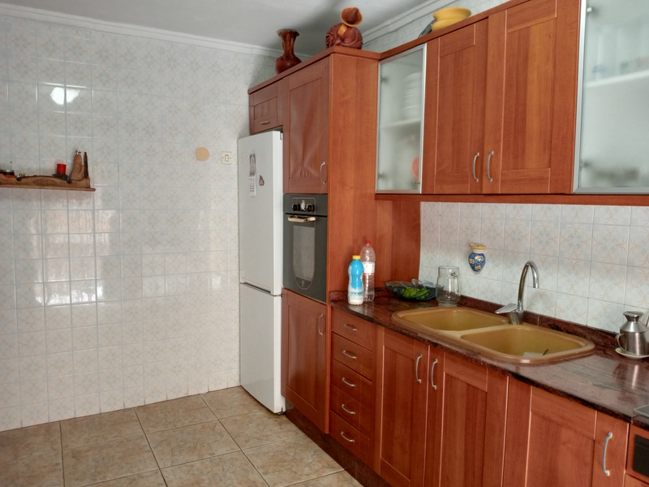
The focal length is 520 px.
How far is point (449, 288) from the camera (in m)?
2.60
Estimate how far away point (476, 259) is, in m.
2.54
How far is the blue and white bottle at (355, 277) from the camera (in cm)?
269.4
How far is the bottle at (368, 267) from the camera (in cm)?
277.1
